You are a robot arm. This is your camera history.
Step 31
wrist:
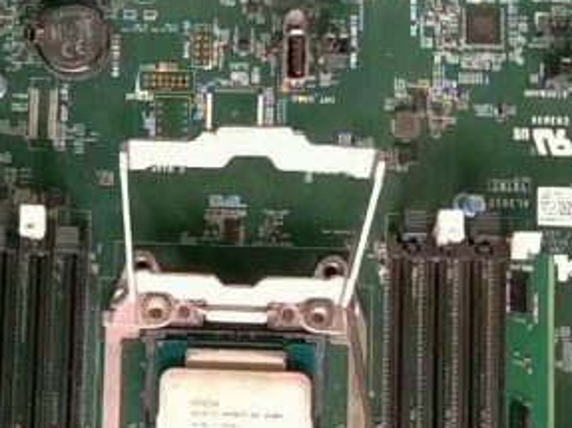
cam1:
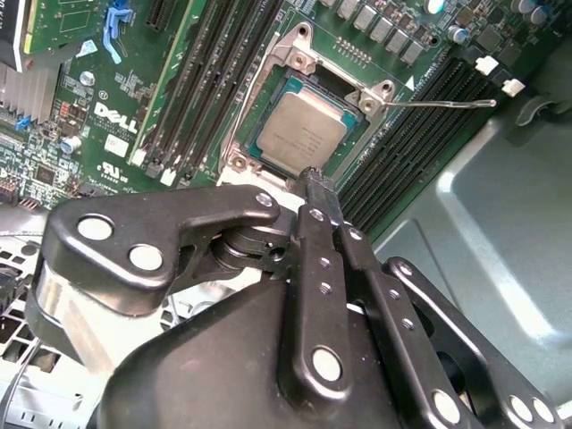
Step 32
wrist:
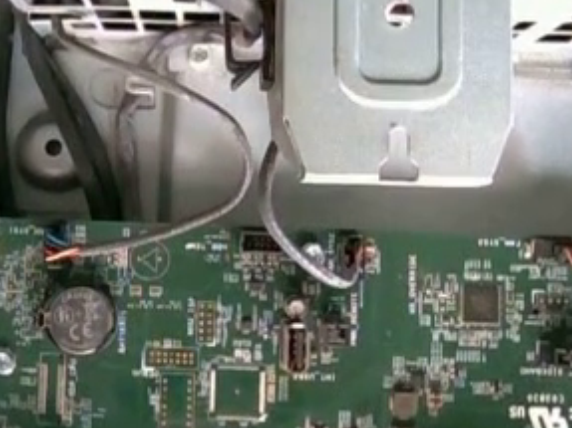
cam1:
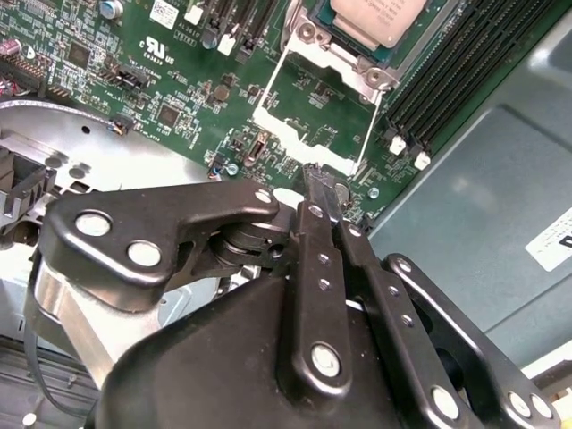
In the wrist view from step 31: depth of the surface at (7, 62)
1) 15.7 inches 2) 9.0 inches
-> 2
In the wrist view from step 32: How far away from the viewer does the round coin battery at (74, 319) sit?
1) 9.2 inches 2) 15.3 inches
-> 1
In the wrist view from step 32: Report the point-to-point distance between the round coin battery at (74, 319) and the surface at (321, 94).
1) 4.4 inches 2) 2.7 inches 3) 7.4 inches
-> 1
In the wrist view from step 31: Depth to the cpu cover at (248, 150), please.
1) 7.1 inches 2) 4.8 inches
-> 1
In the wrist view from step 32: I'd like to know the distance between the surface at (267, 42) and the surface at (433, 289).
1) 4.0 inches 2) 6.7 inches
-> 1
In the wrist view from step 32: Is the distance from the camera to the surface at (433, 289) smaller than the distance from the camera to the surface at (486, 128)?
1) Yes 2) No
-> 2
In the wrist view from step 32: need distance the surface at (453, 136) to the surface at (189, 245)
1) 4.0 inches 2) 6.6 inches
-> 1
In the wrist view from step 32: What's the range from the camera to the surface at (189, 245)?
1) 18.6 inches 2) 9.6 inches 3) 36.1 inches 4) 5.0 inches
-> 2
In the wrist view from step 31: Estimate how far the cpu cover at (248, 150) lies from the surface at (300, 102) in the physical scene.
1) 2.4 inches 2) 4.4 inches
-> 1
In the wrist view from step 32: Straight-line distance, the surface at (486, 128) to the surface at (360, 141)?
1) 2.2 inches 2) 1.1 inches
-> 2
